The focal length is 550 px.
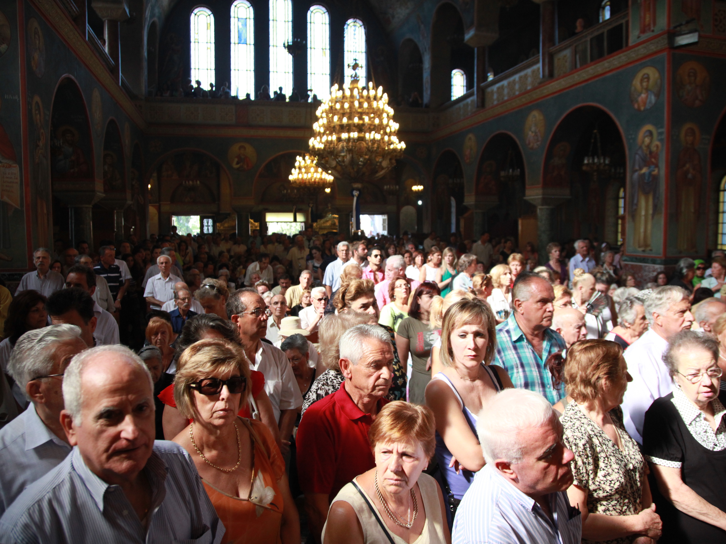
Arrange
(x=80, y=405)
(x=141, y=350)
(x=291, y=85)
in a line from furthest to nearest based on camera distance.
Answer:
1. (x=291, y=85)
2. (x=141, y=350)
3. (x=80, y=405)

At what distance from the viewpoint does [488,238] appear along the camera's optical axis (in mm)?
14772

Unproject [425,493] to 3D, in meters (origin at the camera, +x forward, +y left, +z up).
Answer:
(2.14, -0.24, -0.86)

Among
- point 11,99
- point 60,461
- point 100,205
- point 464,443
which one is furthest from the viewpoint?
point 100,205

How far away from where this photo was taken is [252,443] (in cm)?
227

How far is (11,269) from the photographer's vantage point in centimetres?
722

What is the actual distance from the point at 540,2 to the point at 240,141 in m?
10.9

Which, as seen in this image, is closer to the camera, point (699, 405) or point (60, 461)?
point (60, 461)

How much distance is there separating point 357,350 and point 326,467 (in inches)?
20.2

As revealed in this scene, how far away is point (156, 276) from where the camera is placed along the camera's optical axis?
7.02 m

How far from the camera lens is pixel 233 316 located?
11.3 feet

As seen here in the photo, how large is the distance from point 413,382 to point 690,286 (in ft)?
20.5

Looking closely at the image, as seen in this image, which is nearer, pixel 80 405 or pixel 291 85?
pixel 80 405

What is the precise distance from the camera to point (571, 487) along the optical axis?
7.59 ft

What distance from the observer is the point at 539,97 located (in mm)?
13881

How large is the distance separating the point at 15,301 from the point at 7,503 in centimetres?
224

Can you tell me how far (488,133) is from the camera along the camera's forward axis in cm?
1648

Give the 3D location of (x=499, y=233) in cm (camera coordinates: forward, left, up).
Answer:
(2172, -538, 154)

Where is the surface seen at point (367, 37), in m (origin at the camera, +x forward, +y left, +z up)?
(11.55, -0.08, 4.92)

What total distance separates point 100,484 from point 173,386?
0.87 metres

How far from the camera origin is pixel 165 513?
1660mm

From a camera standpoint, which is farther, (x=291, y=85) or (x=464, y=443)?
(x=291, y=85)

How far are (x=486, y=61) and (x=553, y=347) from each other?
1519 centimetres
